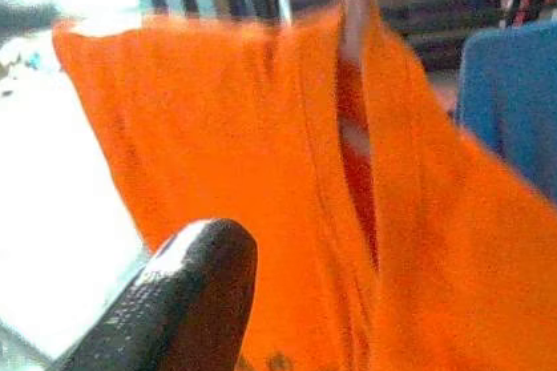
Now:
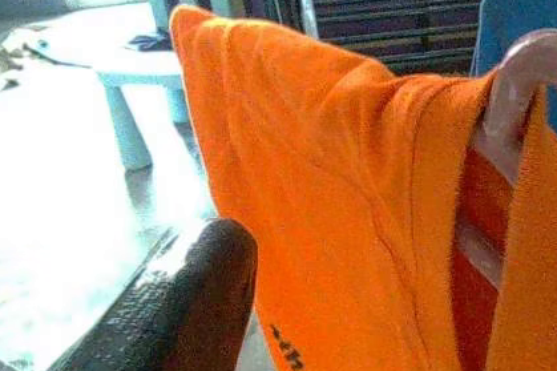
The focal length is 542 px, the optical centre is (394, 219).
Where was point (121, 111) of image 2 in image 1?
hidden
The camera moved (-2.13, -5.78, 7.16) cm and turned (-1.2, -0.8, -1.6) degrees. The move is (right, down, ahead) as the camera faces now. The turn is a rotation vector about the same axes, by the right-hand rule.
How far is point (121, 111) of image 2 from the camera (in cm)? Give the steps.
Same point in image 1: hidden, so can't triangulate
Estimated depth ≈ 121.4 cm
